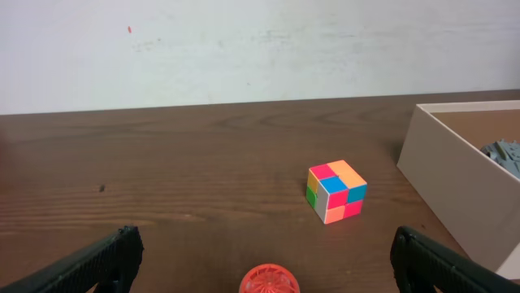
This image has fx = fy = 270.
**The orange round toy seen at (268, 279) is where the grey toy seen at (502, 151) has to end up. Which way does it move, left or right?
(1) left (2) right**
1

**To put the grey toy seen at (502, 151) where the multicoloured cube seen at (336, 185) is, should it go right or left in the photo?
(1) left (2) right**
1

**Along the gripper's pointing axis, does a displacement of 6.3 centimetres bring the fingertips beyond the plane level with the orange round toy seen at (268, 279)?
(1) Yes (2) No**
2

